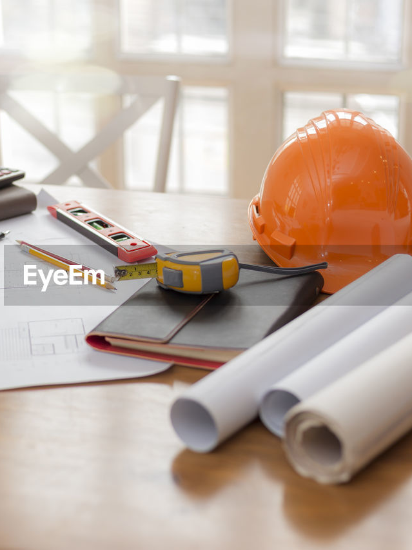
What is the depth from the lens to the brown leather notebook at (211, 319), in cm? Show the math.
Opposite edges: (88, 334), (308, 308)
True span parallel to the image plane ~ 22.0 cm
Apparent span = sqrt((308 - 88)**2 + (334 - 308)**2) = 222 px
Focal length ~ 710 px
Distance = focal length * true span / apparent span = 710 * 22.0 / 222 = 70.4 cm
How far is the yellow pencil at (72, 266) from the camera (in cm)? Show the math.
Opposite edges: (17, 243), (114, 280)
True span parallel to the image plane ~ 13.1 cm
Apparent span = sqrt((114 - 17)**2 + (280 - 243)**2) = 104 px
Distance = focal length * true span / apparent span = 710 * 13.1 / 104 = 89.4 cm
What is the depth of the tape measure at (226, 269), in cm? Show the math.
Opposite edges: (114, 268), (326, 268)
True span parallel to the image plane ~ 22.2 cm
Apparent span = 326 - 114 = 212 px
Distance = focal length * true span / apparent span = 710 * 22.2 / 212 = 74.3 cm
